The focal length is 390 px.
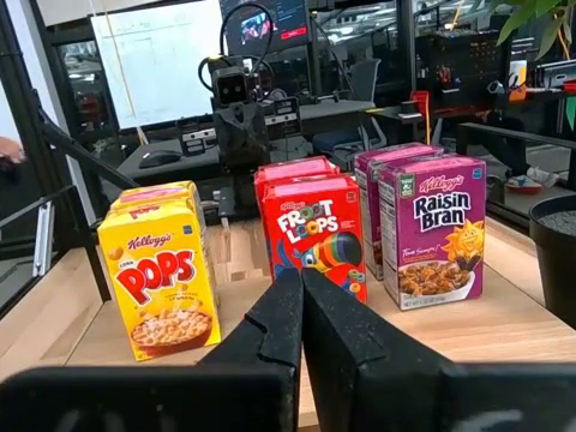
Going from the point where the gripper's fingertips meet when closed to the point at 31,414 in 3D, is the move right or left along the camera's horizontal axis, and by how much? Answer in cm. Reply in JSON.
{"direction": "left", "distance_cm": 2.9}

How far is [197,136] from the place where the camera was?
585mm

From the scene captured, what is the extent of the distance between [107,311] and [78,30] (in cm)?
394.1

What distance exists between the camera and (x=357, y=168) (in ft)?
1.243

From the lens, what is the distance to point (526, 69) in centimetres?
326.4

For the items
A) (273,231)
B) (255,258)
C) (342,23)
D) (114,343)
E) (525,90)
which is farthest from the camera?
(342,23)

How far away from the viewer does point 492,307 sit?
333mm

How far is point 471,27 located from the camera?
11.428 feet

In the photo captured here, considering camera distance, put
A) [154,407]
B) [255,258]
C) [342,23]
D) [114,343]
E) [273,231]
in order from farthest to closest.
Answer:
1. [342,23]
2. [255,258]
3. [114,343]
4. [273,231]
5. [154,407]

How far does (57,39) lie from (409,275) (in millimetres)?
4206

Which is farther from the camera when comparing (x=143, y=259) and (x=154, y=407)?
(x=143, y=259)

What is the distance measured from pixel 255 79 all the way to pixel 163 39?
10.960 ft

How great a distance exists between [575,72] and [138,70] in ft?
11.751

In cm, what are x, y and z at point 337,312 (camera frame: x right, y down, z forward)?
(1.0, 1.9, 7.8)

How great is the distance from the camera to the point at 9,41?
611 mm

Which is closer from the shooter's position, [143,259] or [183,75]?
[143,259]

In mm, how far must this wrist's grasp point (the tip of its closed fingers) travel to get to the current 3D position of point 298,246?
184

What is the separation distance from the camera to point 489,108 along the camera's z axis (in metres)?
3.389

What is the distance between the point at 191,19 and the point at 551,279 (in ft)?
12.206

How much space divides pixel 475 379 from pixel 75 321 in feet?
1.780

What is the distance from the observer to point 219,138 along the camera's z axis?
22.68 inches

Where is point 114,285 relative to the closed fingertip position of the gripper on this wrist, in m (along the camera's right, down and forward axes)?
(-0.138, 0.034, 0.184)

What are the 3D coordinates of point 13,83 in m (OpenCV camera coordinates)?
(-0.460, -0.222, 0.628)

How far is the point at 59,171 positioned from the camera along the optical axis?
707 millimetres

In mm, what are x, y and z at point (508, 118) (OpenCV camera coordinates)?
(1846, -823, 3388)

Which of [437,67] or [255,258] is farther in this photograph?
[437,67]

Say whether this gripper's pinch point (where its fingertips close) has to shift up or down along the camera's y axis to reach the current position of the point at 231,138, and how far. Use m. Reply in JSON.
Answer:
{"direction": "up", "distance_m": 0.130}
